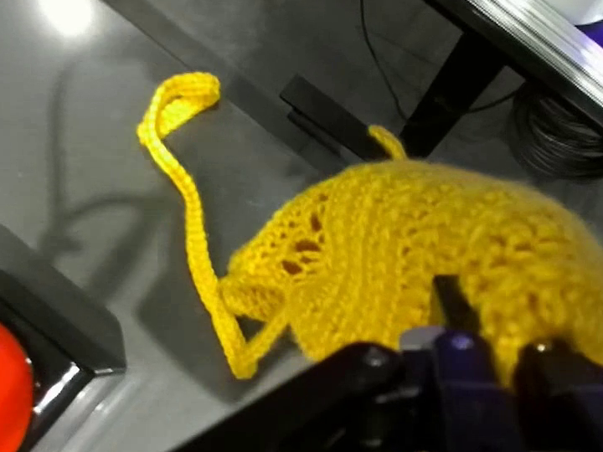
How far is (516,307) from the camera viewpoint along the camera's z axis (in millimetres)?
137

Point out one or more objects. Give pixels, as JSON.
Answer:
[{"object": "cloth", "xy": [409, 238]}]

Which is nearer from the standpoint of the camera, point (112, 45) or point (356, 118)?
point (112, 45)

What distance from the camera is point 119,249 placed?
1.268ft

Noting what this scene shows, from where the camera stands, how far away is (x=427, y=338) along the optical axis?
0.459 feet

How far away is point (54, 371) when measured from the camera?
296 millimetres

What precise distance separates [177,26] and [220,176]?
1117 millimetres

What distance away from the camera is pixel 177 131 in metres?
0.41

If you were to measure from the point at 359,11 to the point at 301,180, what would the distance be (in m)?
1.16

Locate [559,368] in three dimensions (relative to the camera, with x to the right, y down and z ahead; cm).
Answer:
(5.0, 2.8, 11.3)

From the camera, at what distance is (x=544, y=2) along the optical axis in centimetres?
49.4

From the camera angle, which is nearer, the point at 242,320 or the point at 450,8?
the point at 242,320

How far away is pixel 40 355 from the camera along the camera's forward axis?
0.30 m

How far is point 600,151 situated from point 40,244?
578mm

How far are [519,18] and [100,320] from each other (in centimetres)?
39.2

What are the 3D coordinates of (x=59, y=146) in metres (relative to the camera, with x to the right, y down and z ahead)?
(-0.148, -0.049, 0.399)

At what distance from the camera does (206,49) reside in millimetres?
1410

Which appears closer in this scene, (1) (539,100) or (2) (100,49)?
(2) (100,49)
